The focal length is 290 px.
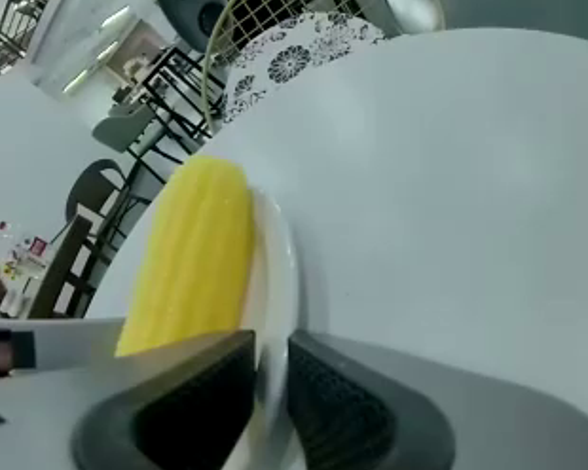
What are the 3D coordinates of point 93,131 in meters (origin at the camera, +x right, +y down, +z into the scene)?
(-1.358, -0.676, 1.601)

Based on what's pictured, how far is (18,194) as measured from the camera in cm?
192.6

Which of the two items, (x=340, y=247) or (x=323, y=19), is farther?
(x=323, y=19)

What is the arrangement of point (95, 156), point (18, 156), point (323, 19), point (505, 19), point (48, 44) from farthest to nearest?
1. point (48, 44)
2. point (95, 156)
3. point (18, 156)
4. point (505, 19)
5. point (323, 19)

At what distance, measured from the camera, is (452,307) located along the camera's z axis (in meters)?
0.10

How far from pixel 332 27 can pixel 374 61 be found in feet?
1.57

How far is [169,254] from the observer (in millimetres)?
133

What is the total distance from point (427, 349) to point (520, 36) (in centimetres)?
16.8

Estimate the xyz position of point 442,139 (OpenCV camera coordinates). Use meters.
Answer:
(0.073, -0.045, 0.128)

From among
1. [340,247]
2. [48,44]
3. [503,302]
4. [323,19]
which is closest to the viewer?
[503,302]

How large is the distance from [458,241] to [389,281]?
32 millimetres

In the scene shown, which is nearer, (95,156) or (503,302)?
(503,302)

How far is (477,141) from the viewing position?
0.12 m

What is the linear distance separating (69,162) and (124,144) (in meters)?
1.46

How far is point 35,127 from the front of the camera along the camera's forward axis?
7.372ft

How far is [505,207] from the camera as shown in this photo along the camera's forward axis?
0.10 meters

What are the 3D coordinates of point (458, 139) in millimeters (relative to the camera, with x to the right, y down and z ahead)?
(78, -43, 122)

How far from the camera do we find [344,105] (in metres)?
0.18

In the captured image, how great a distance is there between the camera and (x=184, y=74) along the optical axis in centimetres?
238.2

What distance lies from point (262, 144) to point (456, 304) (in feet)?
0.61

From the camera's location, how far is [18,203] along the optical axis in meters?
1.90

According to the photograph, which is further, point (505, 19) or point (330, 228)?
point (505, 19)

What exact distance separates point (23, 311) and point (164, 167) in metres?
1.80
